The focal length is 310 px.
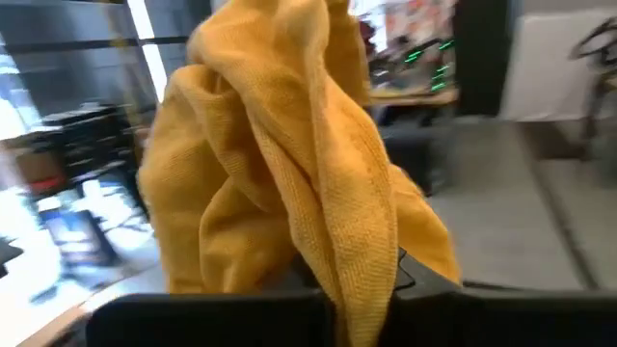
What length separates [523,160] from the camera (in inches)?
135.33

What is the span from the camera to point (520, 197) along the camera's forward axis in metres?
2.74

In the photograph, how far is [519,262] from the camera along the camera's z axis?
200.8 centimetres

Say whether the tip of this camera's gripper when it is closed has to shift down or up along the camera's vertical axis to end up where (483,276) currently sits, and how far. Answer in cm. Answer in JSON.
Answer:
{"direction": "down", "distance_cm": 61.0}

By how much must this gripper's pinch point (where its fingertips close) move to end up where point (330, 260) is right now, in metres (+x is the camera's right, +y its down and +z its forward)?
(-0.007, 0.001, -0.040)

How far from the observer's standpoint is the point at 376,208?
0.236 feet

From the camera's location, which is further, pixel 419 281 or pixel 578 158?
pixel 578 158

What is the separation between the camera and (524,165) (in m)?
3.33

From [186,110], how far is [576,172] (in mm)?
3939

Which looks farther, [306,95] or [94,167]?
[94,167]

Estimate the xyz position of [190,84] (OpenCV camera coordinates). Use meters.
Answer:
(-0.041, -0.030, 0.103)

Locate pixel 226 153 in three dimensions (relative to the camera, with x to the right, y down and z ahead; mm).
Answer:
(-28, -7, 100)

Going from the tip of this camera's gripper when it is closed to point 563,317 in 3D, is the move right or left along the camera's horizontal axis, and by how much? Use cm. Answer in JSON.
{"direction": "right", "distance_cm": 1.8}

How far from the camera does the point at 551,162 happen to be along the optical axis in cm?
332.5

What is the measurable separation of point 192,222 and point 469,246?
2442mm

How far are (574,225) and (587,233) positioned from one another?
0.12 meters

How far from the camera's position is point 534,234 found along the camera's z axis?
224.7 centimetres

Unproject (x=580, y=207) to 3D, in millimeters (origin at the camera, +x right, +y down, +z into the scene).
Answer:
(2144, 264, 2493)

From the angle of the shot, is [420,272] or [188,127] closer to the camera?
[420,272]

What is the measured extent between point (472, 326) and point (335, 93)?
6.2 centimetres

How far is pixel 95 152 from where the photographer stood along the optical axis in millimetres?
2367

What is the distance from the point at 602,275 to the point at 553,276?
10.08 inches

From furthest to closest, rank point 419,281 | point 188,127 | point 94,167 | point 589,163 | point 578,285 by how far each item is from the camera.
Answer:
1. point 589,163
2. point 94,167
3. point 578,285
4. point 188,127
5. point 419,281

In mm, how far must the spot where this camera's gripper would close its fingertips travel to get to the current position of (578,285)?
2334

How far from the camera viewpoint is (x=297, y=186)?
7.7 centimetres

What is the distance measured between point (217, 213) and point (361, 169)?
0.06 metres

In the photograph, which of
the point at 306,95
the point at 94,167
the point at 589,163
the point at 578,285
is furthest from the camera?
the point at 589,163
